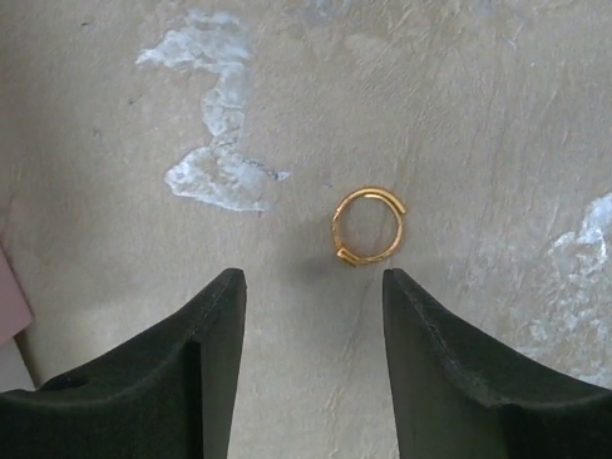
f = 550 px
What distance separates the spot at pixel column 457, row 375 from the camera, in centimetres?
around 7.6 centimetres
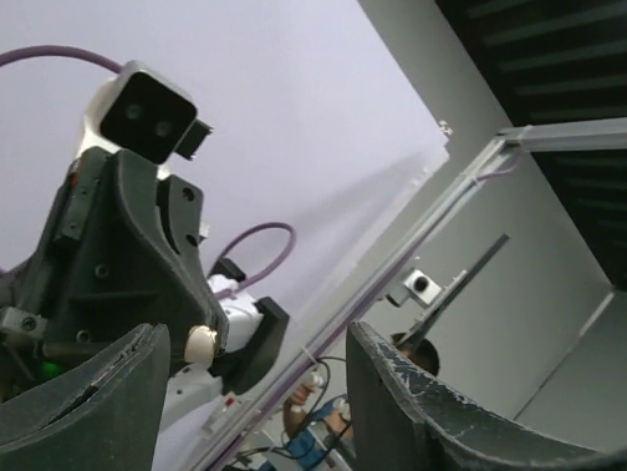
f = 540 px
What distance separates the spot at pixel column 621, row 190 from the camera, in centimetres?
around 284.7 centimetres
